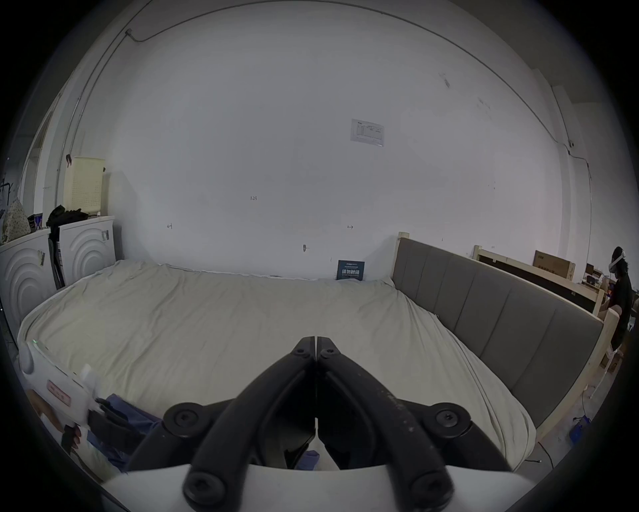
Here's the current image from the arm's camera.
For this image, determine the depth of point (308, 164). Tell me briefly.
In camera coordinates, point (308, 164) has a depth of 1050 mm.

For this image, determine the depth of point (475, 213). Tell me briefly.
In camera coordinates, point (475, 213) has a depth of 1211 mm.

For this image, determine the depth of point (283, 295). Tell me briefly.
In camera coordinates, point (283, 295) has a depth of 863 mm.

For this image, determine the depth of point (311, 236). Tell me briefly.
In camera coordinates, point (311, 236) has a depth of 1153 mm.

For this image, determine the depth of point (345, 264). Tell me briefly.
In camera coordinates, point (345, 264) has a depth of 1212 mm.

